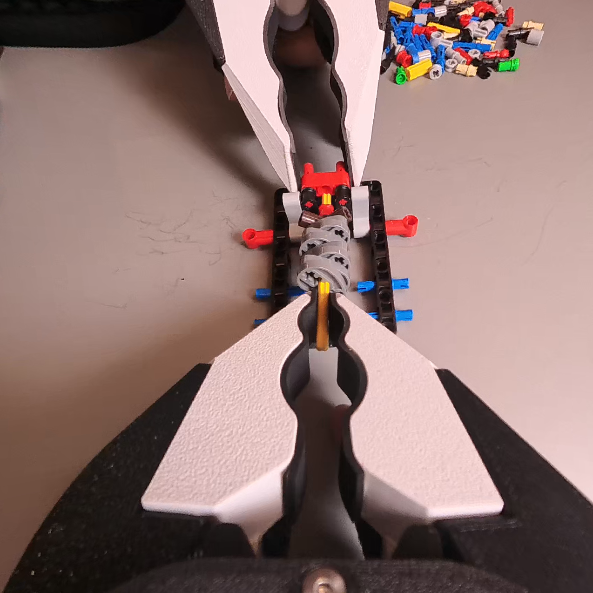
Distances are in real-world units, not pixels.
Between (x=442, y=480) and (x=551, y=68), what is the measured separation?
0.907 feet

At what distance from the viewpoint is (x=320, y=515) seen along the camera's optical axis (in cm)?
13.5

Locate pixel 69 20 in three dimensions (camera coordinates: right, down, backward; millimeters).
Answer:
(-165, -201, -319)

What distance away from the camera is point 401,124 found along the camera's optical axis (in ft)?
0.761

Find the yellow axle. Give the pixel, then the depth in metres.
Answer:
(322, 318), 0.134 metres

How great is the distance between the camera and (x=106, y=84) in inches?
11.80

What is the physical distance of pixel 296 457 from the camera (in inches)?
2.75

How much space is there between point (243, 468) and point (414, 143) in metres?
0.210

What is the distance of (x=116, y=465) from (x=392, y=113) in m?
0.238

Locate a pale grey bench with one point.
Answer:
[557, 270]

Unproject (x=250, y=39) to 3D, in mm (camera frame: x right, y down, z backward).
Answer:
(-18, -109, -177)

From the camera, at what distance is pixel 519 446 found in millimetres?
68

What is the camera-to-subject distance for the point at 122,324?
195mm

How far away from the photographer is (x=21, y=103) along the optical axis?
305 millimetres

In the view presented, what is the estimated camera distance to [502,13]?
0.860ft

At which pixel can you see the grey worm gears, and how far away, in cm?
(325, 253), 14.6 cm

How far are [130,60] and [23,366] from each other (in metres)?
0.240
